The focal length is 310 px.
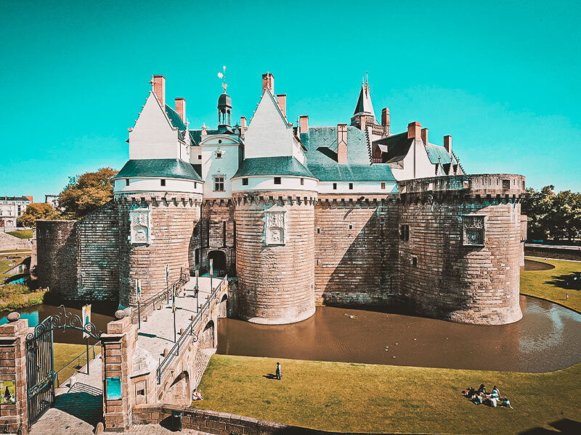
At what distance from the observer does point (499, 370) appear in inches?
637

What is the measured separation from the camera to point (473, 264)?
73.0 feet

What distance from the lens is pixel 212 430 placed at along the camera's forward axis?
9.84m

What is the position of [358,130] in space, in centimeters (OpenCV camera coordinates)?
(649, -836, 2970)

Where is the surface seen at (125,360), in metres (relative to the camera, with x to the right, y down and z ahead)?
(-5.06, 4.40, 9.53)

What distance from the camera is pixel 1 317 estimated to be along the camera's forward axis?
2497cm

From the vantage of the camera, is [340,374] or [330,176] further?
[330,176]

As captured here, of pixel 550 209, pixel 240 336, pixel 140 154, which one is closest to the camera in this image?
pixel 240 336

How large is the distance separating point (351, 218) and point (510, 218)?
11.4 metres

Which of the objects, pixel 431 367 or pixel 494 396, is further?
pixel 431 367

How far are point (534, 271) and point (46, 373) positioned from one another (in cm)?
4562

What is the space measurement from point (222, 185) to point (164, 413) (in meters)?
19.0

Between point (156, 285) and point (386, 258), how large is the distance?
18.5 m

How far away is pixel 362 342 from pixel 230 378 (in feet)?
28.3

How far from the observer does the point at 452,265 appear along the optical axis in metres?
22.8

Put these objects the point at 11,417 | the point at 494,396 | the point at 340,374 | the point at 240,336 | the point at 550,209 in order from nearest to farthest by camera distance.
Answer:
the point at 11,417 < the point at 494,396 < the point at 340,374 < the point at 240,336 < the point at 550,209

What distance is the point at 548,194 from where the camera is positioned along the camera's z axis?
51.9 m

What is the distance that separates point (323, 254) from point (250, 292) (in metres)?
7.32

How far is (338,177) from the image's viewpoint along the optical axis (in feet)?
86.5

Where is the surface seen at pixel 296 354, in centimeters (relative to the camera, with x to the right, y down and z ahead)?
(36, 804, 1817)

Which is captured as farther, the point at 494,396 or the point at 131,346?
the point at 494,396

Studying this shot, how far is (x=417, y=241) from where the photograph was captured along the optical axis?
24750 millimetres

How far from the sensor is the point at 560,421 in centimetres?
1234
